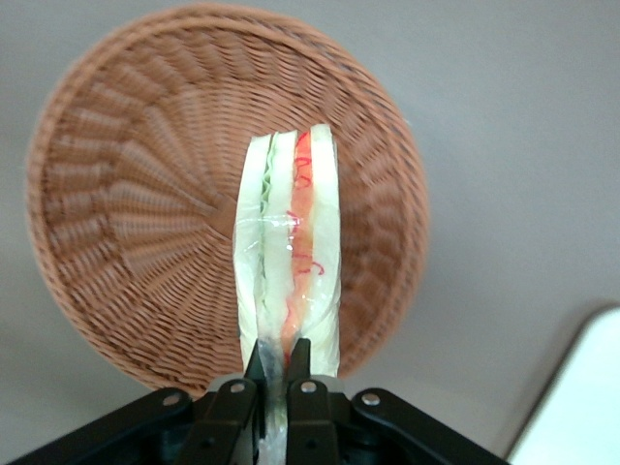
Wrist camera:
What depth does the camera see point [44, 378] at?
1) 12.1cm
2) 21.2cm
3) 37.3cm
3)
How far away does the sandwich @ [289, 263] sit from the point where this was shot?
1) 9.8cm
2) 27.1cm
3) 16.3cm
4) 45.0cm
3)
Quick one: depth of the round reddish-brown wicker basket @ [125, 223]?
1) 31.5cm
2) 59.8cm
1)
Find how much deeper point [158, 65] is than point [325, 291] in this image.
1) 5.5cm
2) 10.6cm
2)
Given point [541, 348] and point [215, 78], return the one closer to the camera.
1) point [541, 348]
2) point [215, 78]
2)
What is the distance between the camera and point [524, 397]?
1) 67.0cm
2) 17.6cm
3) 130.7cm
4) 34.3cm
4)
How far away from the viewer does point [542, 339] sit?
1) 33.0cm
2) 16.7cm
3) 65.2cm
1)
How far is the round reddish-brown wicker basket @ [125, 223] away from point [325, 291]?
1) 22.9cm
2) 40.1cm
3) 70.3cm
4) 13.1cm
1)
